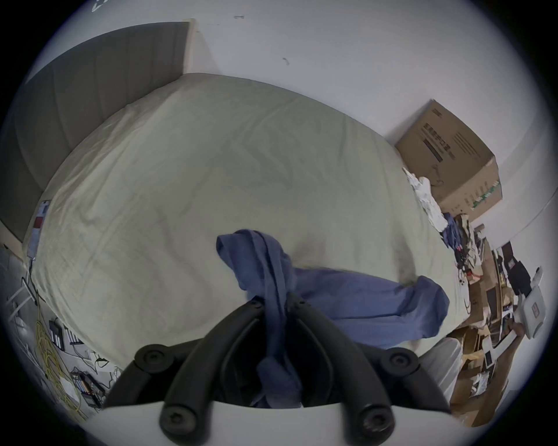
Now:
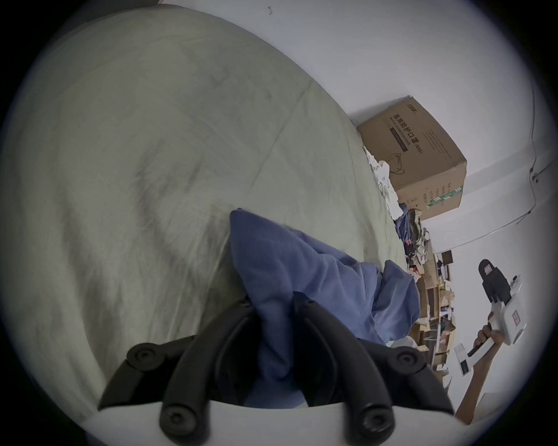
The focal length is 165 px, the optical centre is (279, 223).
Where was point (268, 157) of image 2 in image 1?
[327, 228]
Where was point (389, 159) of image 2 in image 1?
[428, 172]
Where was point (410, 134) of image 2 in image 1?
[441, 142]
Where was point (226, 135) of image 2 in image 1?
[303, 223]
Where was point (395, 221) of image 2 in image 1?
[441, 233]
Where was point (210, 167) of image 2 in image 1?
[300, 245]
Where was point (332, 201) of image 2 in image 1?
[369, 242]
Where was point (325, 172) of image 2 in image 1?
[364, 221]
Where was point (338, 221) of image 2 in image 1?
[374, 254]
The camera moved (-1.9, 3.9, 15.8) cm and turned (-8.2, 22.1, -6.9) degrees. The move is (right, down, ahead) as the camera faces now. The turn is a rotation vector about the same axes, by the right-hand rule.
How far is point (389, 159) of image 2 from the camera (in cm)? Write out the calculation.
In image 1: (428, 172)
Lens distortion: too large to triangulate
Estimated depth ≈ 72.3 cm
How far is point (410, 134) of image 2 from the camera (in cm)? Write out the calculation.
In image 1: (441, 142)
Lens distortion: too large to triangulate
Estimated depth ≈ 63.5 cm
